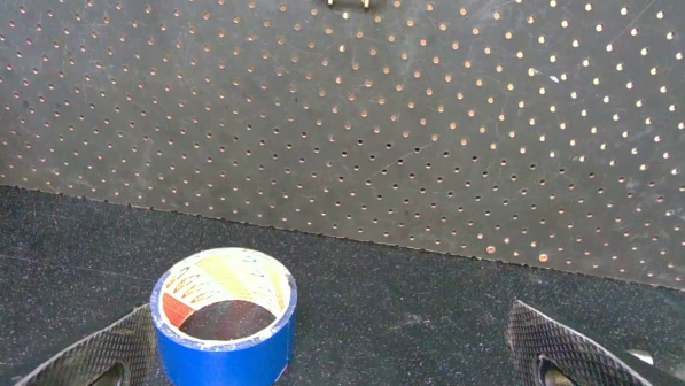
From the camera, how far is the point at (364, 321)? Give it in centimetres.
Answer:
Approx. 29.6 cm.
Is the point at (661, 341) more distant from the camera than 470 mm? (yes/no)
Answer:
No.
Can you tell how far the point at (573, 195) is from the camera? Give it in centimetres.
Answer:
Approx. 34.2 cm.
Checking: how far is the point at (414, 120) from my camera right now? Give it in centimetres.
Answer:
Approx. 32.5 cm.
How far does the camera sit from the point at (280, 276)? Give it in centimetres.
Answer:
Approx. 26.3 cm.
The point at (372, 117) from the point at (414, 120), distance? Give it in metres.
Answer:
Approx. 0.036 m.
